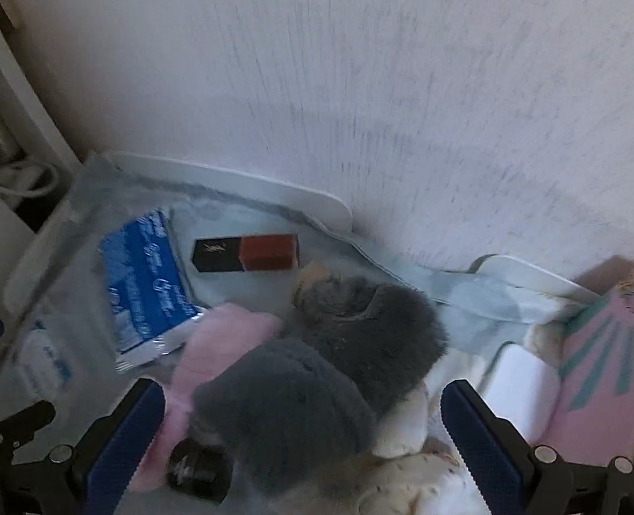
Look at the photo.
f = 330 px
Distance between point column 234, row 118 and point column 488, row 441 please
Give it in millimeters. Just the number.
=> 221
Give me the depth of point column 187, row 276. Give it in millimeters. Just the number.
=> 243
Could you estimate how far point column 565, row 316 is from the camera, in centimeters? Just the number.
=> 20.3
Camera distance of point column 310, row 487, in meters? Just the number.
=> 0.162
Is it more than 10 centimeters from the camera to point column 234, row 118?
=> Yep
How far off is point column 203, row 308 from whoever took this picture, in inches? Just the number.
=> 8.7
